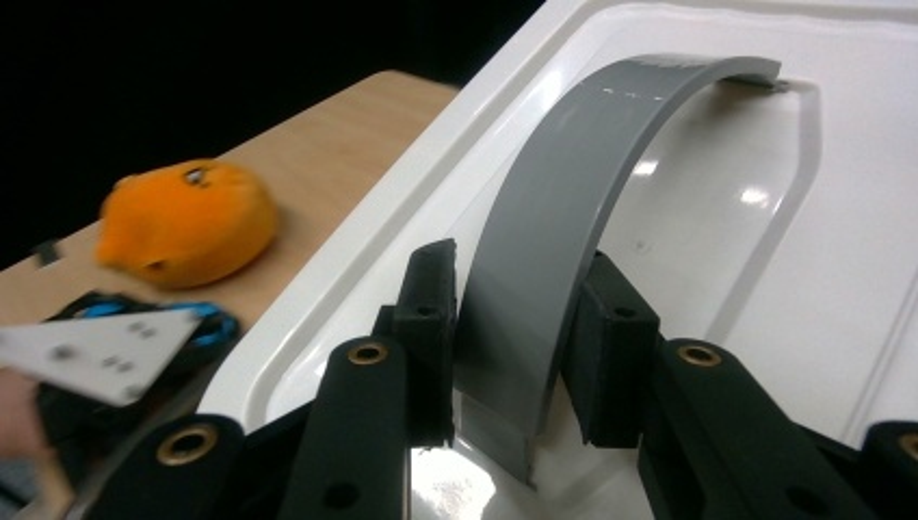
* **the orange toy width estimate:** 10.3 cm
